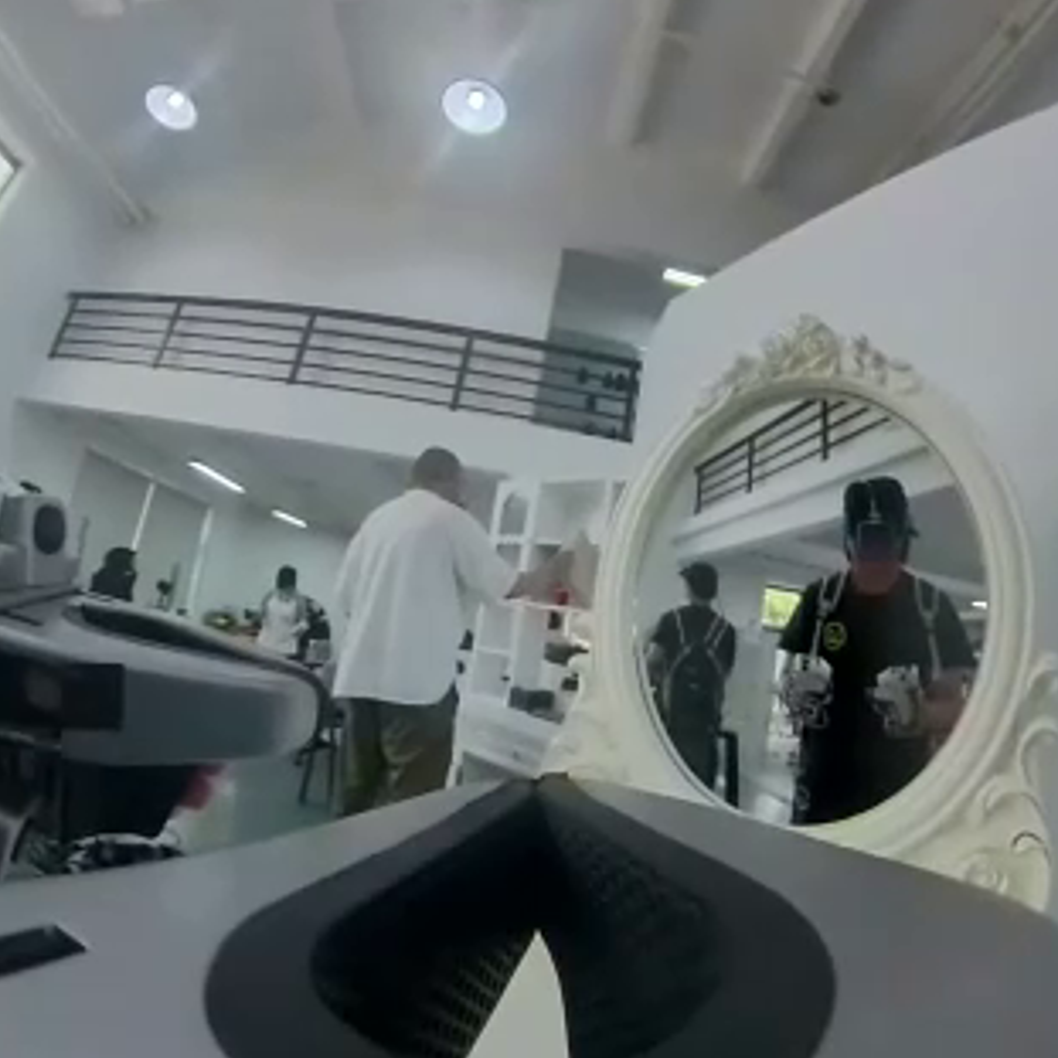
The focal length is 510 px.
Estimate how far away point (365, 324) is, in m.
3.835
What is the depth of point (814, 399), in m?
0.646
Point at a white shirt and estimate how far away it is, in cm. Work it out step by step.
Position in the image: (420, 566)
Opposite edges: (353, 696), (462, 512)
Apparent size = sqrt((462 - 353)**2 + (696 - 512)**2) = 214 px
Physical size ~ 68.7 cm
Depth = focal length * physical size / apparent size = 510 * 68.7 / 214 = 163.7 cm
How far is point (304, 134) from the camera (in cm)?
376.5
